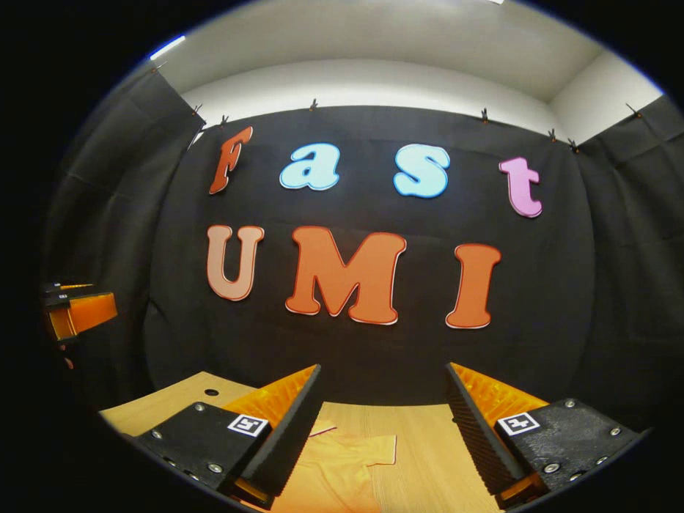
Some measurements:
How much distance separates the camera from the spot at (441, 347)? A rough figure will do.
Approximately 26 inches.
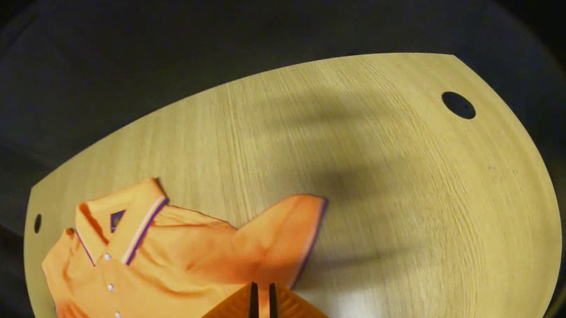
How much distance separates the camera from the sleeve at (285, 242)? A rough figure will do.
Approximately 7 inches.
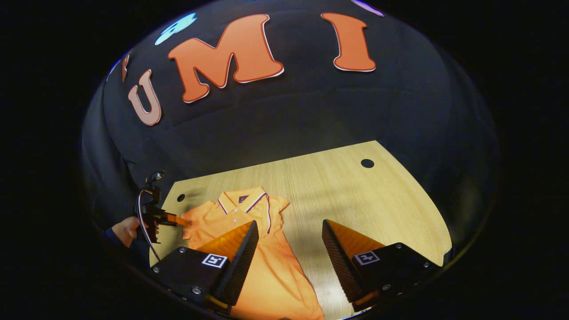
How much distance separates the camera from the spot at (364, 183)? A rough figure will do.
Approximately 16 inches.
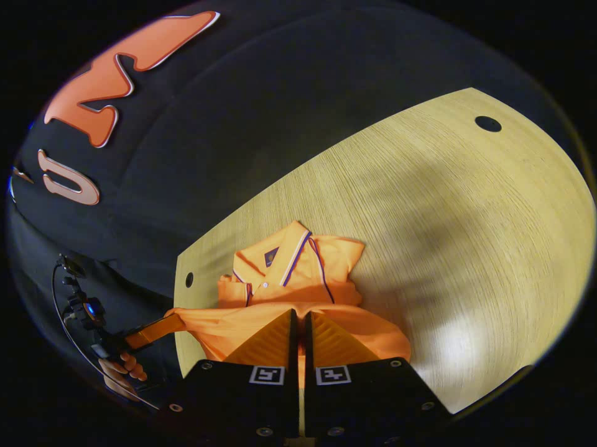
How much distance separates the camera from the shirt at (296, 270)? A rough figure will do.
Approximately 11 inches.
